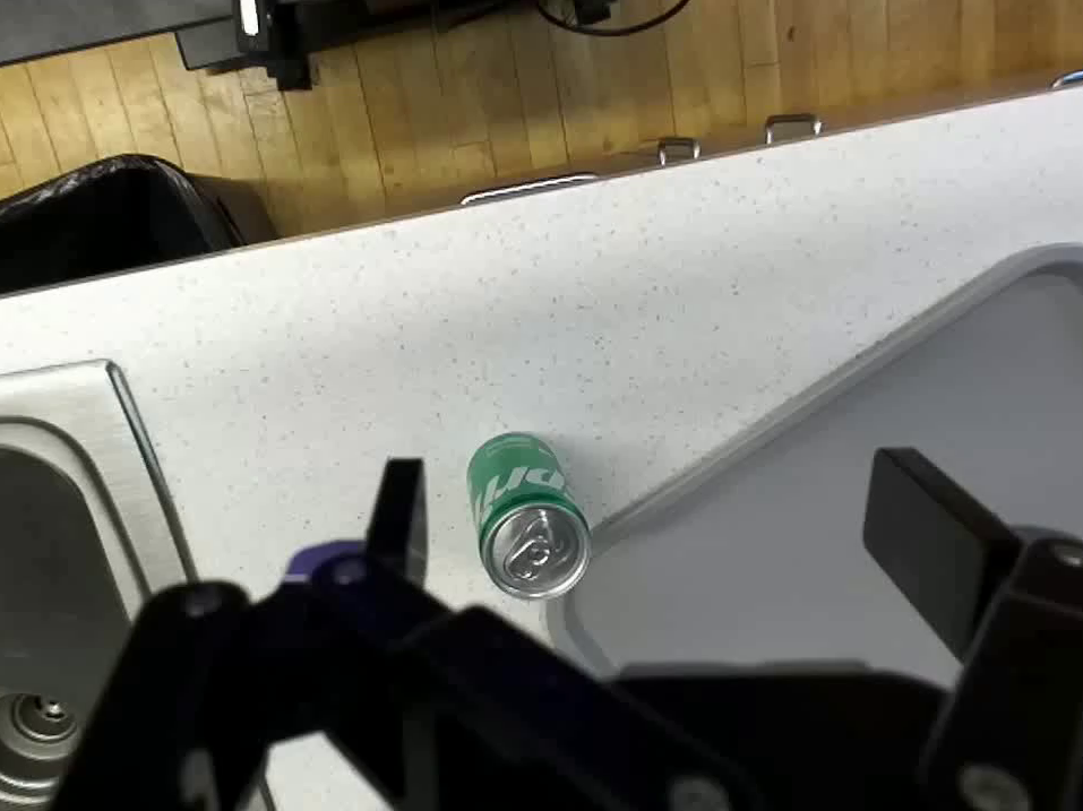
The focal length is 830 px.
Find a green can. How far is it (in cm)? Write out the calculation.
Position in the image: (524, 505)
Edge pixels: (475, 526), (577, 505)
Size in the image = sqrt((577 - 475)^2 + (526 - 505)^2) = 104 px
Real size ≈ 5.3 cm
Depth = focal length * real size / size in the image = 830 * 5.3 / 104 = 42.3 cm
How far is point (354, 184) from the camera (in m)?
1.29
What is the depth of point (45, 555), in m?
0.52
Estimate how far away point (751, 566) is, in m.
0.55
